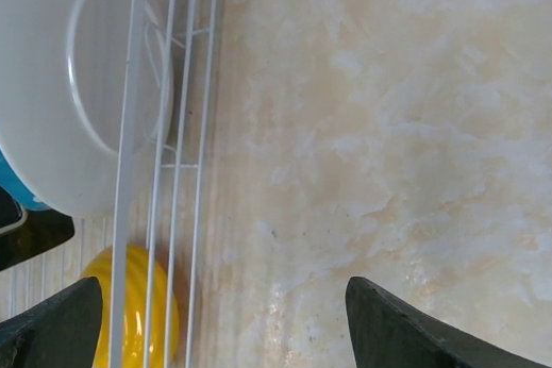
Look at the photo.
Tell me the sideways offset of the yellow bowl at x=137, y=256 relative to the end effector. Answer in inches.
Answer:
left by 3.0
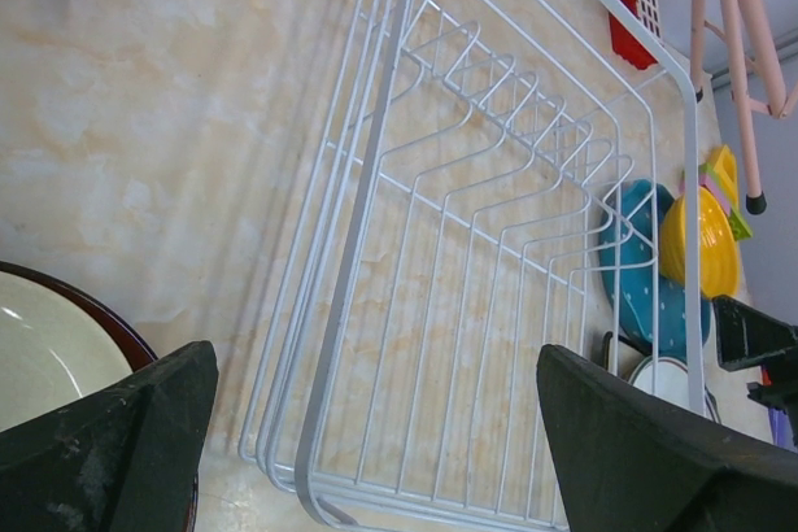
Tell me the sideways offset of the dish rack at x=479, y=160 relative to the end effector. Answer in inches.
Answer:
right by 3.5
